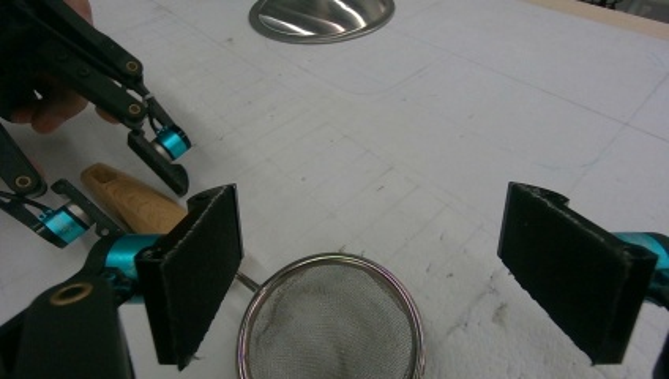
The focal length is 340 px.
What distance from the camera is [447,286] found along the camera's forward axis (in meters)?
0.152

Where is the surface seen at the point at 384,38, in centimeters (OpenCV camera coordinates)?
(4.5, -13.3, 30.3)

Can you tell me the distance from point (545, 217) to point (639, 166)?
0.161 meters

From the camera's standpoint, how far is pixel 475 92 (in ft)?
0.800

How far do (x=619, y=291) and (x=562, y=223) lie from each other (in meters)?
0.018

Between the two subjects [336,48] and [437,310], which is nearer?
[437,310]

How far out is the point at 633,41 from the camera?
0.276 metres

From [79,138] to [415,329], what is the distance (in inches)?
9.78

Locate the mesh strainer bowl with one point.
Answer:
(332, 324)

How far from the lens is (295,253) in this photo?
0.167 meters

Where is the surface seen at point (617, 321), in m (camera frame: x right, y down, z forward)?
(0.055, 0.026, 0.066)

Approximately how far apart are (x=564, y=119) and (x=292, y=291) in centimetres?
20.1

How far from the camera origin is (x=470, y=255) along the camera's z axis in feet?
0.528

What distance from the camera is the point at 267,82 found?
0.878ft

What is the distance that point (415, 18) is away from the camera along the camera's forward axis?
32.7cm

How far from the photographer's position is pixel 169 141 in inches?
6.99

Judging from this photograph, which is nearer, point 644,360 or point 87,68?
point 644,360

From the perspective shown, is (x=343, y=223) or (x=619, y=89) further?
(x=619, y=89)
